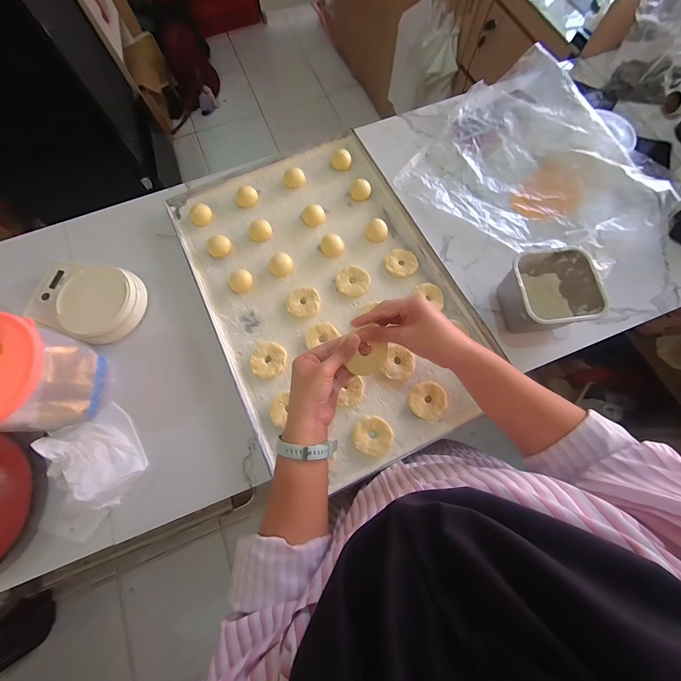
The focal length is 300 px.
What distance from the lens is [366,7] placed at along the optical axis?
1.412 meters

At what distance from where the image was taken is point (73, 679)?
97.3 cm

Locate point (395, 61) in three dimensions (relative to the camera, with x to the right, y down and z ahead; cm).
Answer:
(24.0, -121.1, 132.2)

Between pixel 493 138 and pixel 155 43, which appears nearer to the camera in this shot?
pixel 493 138

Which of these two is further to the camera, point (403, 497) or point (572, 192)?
point (572, 192)

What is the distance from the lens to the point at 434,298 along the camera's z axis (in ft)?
1.765

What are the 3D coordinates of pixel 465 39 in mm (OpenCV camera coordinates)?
(407, -984, 996)

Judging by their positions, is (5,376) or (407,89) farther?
(407,89)

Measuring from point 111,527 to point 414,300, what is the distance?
1.760 ft

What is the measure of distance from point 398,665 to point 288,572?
0.569ft

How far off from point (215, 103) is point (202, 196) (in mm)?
1600

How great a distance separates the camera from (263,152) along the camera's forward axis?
167.7cm

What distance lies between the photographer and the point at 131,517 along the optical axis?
0.437m

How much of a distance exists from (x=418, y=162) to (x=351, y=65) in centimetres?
157.4

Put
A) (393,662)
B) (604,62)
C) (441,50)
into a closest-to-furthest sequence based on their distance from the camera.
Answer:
(393,662), (604,62), (441,50)

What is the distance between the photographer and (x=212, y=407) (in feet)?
1.658

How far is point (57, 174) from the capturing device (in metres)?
1.136

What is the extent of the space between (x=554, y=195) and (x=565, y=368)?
791 millimetres

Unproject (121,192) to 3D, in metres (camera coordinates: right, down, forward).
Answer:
(-0.912, -0.616, 1.265)

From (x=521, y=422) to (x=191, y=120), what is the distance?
7.092 feet

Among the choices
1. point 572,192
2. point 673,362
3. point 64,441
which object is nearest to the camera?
point 64,441

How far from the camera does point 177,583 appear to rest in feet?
3.691

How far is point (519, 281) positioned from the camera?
0.448 m
